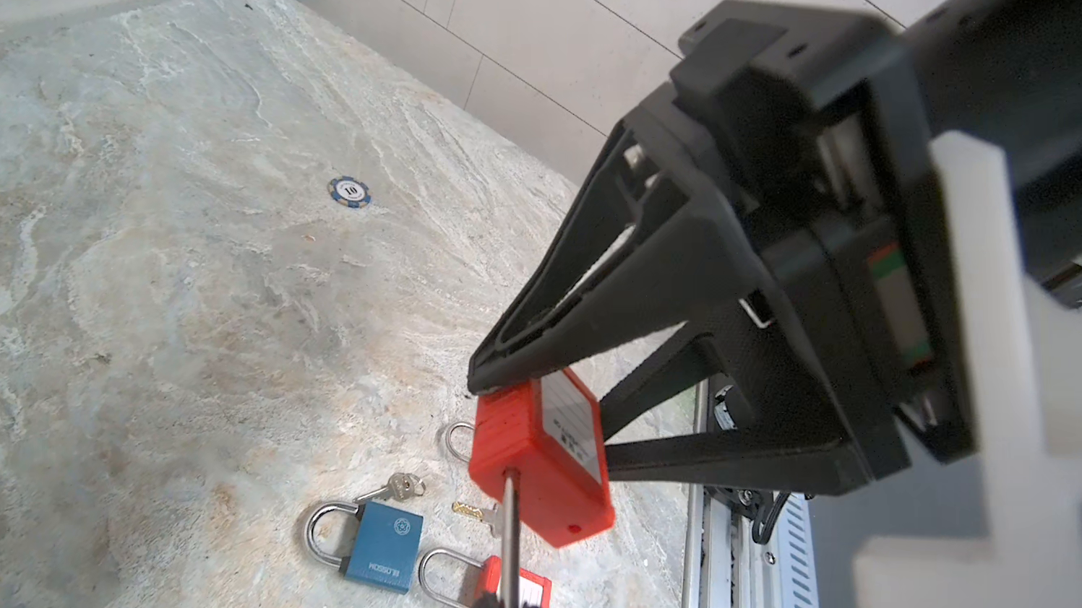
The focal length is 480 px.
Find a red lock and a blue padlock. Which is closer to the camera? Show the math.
Red lock: pixel (537, 437), depth ≈ 11.4 cm
Blue padlock: pixel (378, 563), depth ≈ 29.1 cm
Comparison: 11.4 < 29.1
Answer: red lock
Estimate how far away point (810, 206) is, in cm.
9.0
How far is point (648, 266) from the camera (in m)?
0.094
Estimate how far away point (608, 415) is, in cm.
16.1
